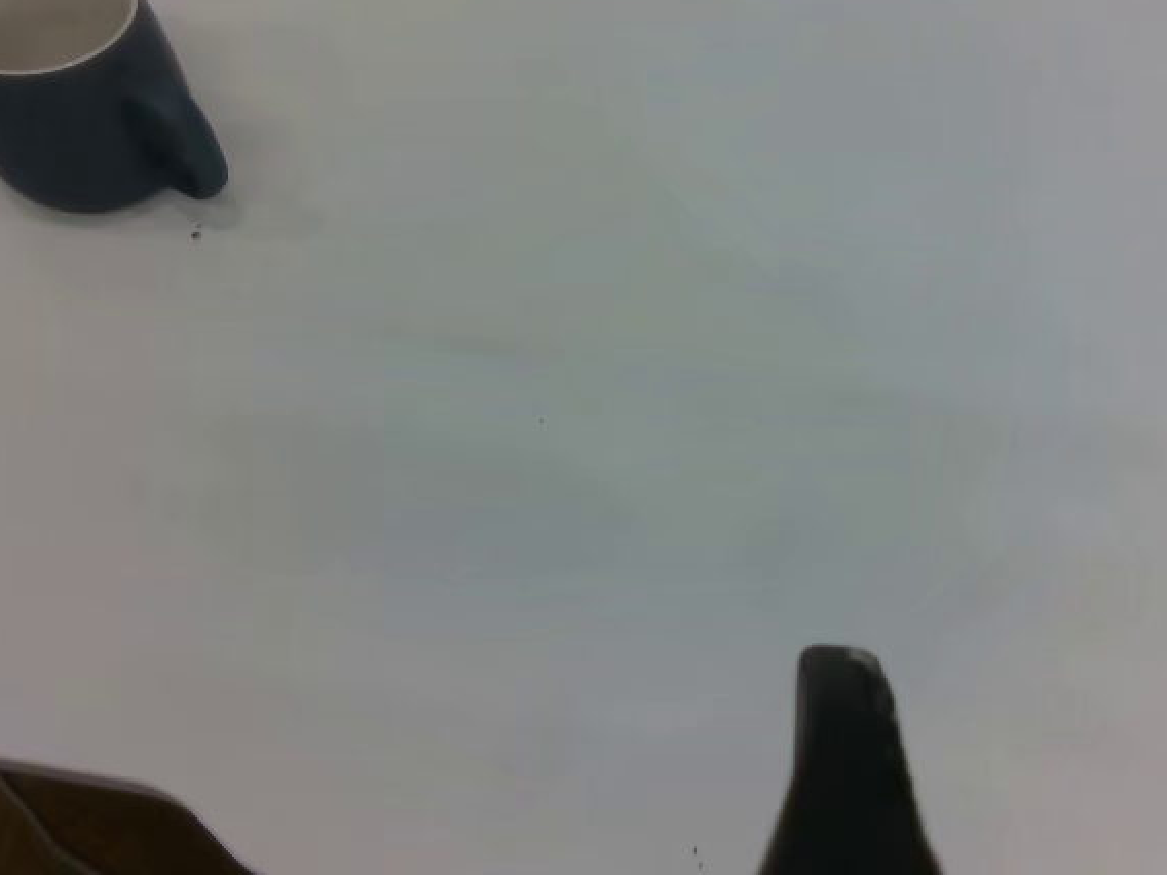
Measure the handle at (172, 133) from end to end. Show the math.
Actual size ~ 5.7 cm
Edges: (144, 83), (208, 195)
Apparent size = sqrt((208 - 144)**2 + (195 - 83)**2) = 129 px
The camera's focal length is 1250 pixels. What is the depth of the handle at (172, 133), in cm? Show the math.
Depth = focal length * actual size / apparent size = 1250 * 5.7 / 129 = 55.2 cm
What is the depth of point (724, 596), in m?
0.500
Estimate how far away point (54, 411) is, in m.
0.525
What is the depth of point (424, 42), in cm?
65.1
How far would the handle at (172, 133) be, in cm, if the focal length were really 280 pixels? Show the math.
Depth = focal length * actual size / apparent size = 280 * 5.7 / 129 = 12.4 cm
